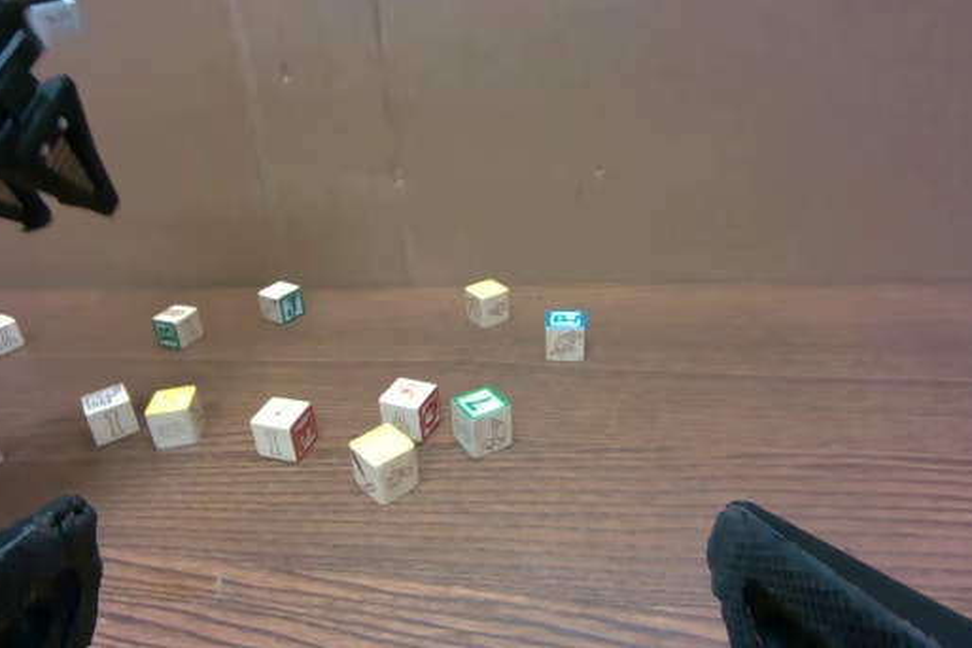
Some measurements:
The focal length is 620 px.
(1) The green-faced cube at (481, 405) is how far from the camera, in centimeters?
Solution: The green-faced cube at (481, 405) sits about 39.0 centimeters away.
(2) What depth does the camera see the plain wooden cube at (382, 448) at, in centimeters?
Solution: Depth: 36.3 centimeters.
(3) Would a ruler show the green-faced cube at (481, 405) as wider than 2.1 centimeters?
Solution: Yep.
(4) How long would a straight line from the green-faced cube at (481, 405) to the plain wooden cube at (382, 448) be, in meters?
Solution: The distance is about 0.070 meters.
